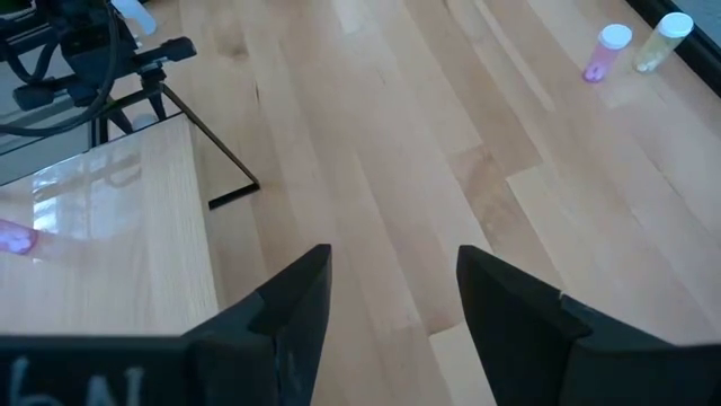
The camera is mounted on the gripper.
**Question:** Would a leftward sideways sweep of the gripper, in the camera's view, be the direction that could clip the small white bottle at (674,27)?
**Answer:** no

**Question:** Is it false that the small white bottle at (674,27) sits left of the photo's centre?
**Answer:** yes

